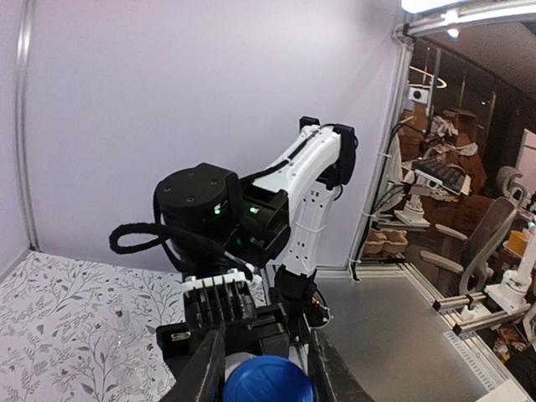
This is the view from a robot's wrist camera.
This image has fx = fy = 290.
Q: Camera-to-blue cap near (268, 381) range? Give it in centimeters. Digits only.
A: 6.4
